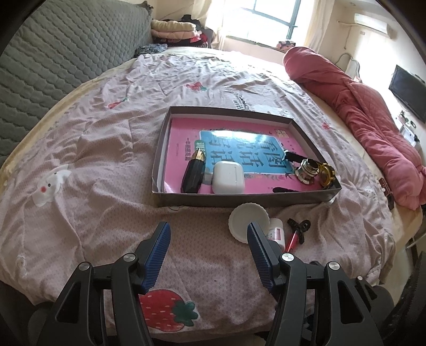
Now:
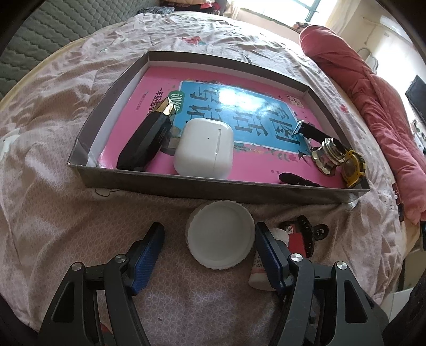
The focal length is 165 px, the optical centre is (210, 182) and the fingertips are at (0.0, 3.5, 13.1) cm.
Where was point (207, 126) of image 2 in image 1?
[228, 166]
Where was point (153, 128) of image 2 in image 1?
[198, 170]
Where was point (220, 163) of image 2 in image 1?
[239, 186]
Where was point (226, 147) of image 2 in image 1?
[240, 177]
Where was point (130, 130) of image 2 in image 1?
[177, 170]
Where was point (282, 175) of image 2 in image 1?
[274, 189]
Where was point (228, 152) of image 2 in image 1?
[242, 179]
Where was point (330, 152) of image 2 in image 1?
[306, 169]
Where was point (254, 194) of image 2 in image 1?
[259, 200]
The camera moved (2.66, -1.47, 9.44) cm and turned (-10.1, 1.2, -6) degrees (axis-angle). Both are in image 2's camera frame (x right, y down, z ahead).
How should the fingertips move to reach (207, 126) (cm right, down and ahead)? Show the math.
Match in image 1: (228, 166)
Lens distortion: small
Corrected for the turn = (228, 166) rotated by (10.1, -1.2, 6) degrees = (228, 138)
Parallax in x = 228 − 207 = 21 px
Pixels from centre = 228 − 210 = 18 px
Depth = (focal length × move right − pixels from centre × move ahead) ÷ parallax = (165 × 2.66 − 18 × 9.44) ÷ 21 = (438.9 − 169.92) ÷ 21 = 268.98 ÷ 21 = 12.8 cm
Right of the camera ≈ -0.2 cm
Down from the camera ≈ -4.5 cm
Offset = (right, down, depth) − fingertips = (-0.2, -4.5, 12.8) − (0.0, 3.5, 13.1) = (-0.2, -8.0, -0.3) cm
Would the fingertips close on that exact spot? no
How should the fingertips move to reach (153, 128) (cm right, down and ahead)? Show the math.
Match in image 1: (198, 170)
Lens distortion: too large to triangulate
Estimated depth ≈ 11.7 cm
Right of the camera ≈ -4.4 cm
Down from the camera ≈ -4.2 cm
Offset = (right, down, depth) − fingertips = (-4.4, -4.2, 11.7) − (0.0, 3.5, 13.1) = (-4.4, -7.7, -1.4) cm
Would the fingertips close on that exact spot? no
